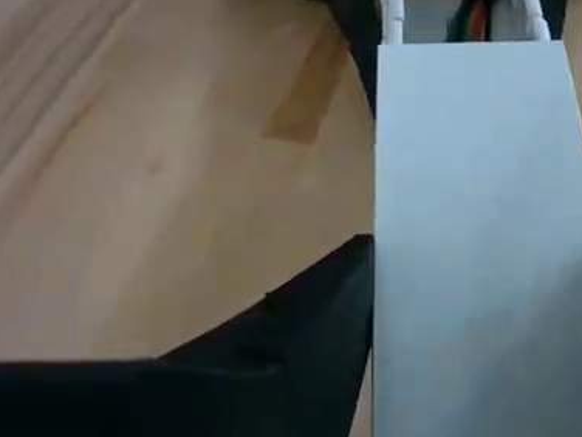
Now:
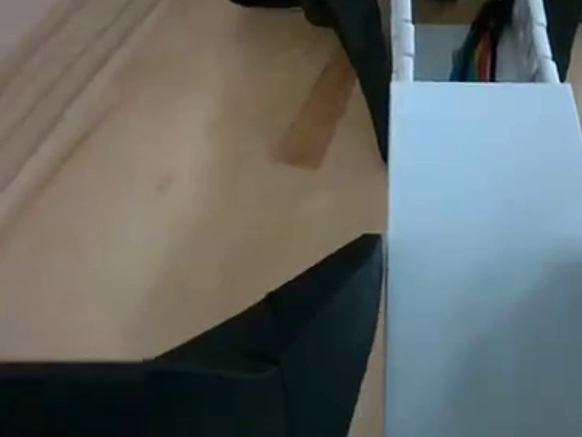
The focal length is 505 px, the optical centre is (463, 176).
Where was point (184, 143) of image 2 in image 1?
[176, 124]
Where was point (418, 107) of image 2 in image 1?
[407, 72]
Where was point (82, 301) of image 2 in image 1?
[81, 285]
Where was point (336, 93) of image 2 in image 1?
[329, 67]
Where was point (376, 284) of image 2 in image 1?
on the gripper
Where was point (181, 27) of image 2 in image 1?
[168, 7]
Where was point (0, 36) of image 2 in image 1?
out of view
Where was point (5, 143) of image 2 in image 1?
out of view
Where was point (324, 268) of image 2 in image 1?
on the gripper
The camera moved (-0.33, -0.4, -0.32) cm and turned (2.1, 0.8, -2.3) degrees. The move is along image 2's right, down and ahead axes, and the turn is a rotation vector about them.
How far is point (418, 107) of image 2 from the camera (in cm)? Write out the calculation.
In image 1: (407, 72)
Lens distortion: small
Corrected for the turn = (407, 72) rotated by (-2.1, -0.8, 2.3) degrees = (404, 89)
Shift in y = 89 − 107 = -18 px
Pixels from centre = 89 − 176 = -87 px
Depth = (focal length × move down − pixels from centre × move ahead) / shift = (505 × (-0.4) − (-87) × (-0.32)) / (-18) = (-202 − 27.84) / (-18) = -229.84 / (-18) = 12.8 cm
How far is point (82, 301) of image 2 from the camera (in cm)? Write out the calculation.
In image 1: (81, 285)
Lens distortion: small
Corrected for the turn = (81, 285) rotated by (-2.1, -0.8, 2.3) degrees = (62, 290)
Shift in x = 62 − 82 = -20 px
Pixels from centre = 62 − 463 = -401 px
Depth = (focal length × move right − pixels from centre × move ahead) / shift = (505 × (-0.33) − (-401) × (-0.32)) / (-20) = (-166.65 − 128.32) / (-20) = -294.97 / (-20) = 14.7 cm
